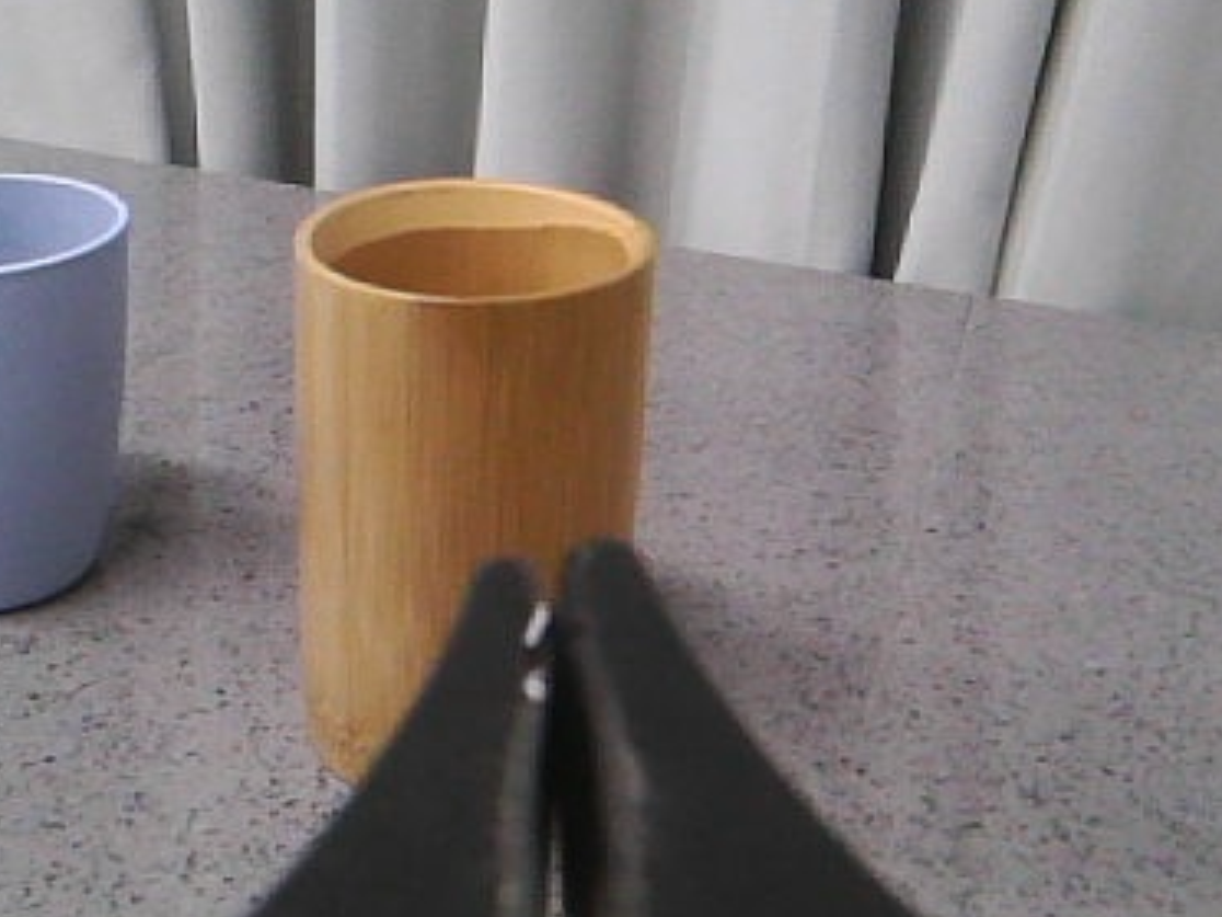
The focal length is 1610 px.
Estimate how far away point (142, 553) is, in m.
0.471
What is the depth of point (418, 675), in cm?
36.5
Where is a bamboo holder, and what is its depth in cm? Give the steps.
Position in the image: (471, 310)
Edges: (303, 479), (638, 479)
Apparent span = 638 - 303 = 335 px
Real span ~ 7.5 cm
Depth = focal length * real span / apparent span = 1610 * 7.5 / 335 = 36.0 cm
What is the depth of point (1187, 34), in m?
0.639
